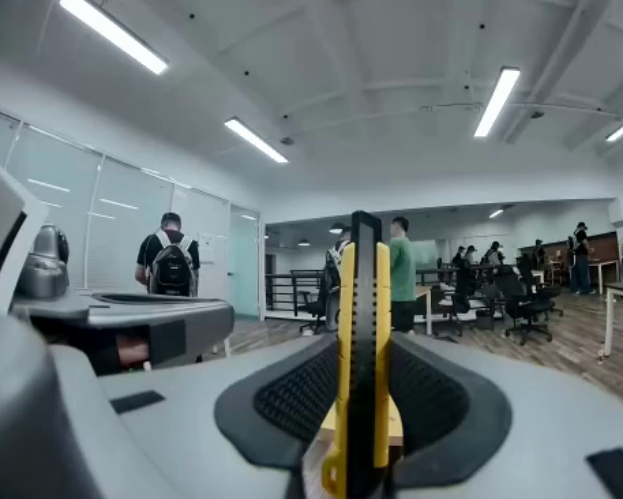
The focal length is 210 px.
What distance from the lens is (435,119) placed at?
9.242 feet

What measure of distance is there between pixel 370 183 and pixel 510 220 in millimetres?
4279

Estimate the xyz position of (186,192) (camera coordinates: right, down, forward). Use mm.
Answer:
(-2016, -849, 3112)

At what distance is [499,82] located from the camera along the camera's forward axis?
106.3 centimetres

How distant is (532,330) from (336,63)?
4.655 m

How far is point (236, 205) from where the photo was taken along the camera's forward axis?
4.097m

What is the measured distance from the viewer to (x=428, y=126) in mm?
3032

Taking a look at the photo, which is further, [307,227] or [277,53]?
[307,227]

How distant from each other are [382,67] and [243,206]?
11.576 feet

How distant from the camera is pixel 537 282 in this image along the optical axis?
2434 millimetres

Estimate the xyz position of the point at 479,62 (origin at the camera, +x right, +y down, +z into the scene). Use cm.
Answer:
(206.1, -253.5, 149.9)

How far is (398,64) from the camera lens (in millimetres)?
2032

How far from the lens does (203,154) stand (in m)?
3.399

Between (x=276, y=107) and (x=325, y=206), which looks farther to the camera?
(x=325, y=206)

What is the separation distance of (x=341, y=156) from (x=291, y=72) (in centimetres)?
206.8

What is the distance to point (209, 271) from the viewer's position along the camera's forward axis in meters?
3.460

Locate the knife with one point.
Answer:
(363, 296)

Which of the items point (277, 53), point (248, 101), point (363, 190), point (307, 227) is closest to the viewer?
point (277, 53)
